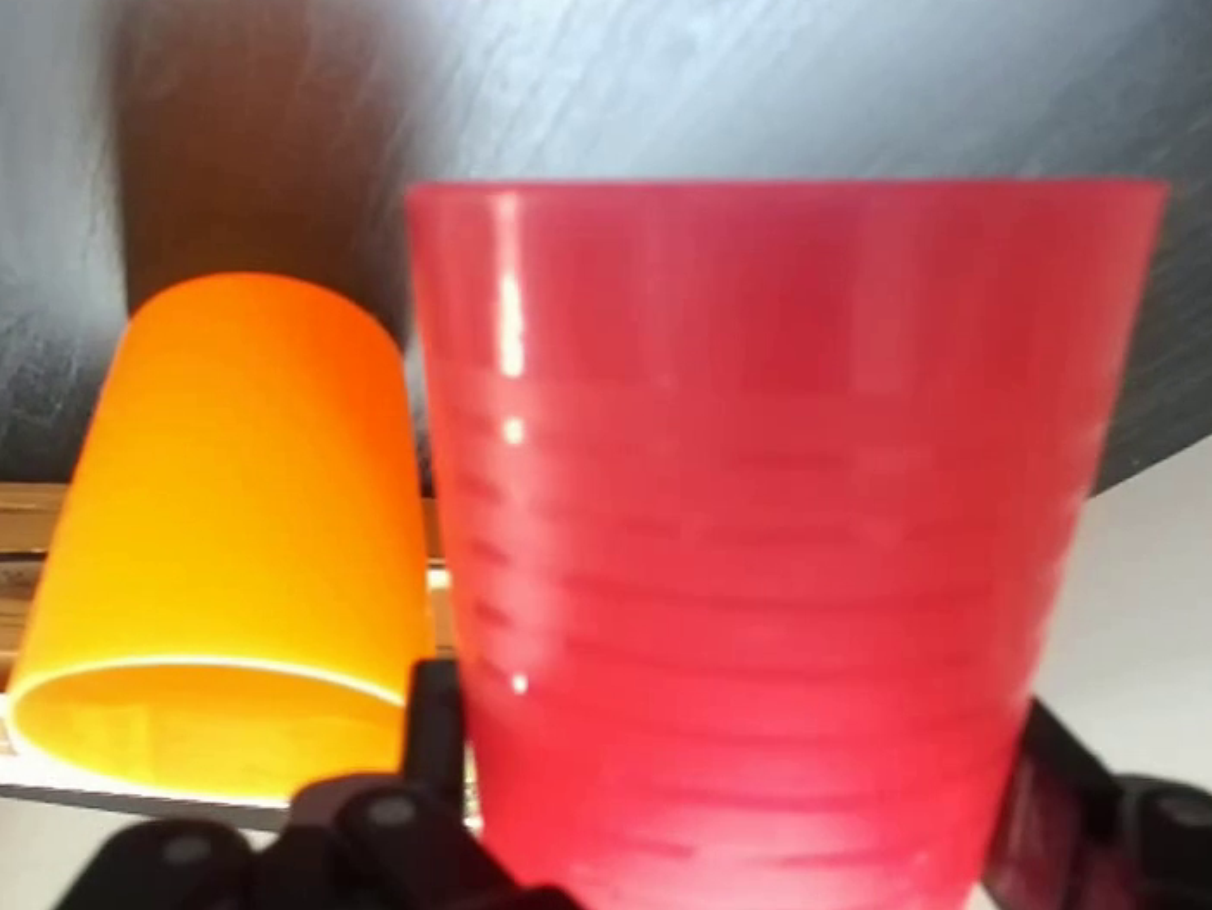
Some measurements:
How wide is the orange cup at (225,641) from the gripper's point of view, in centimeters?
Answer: 6.5
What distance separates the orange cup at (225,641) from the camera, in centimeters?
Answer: 19.8
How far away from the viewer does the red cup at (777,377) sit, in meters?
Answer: 0.100
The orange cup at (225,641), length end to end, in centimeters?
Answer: 11.1
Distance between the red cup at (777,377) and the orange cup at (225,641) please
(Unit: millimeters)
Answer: 119
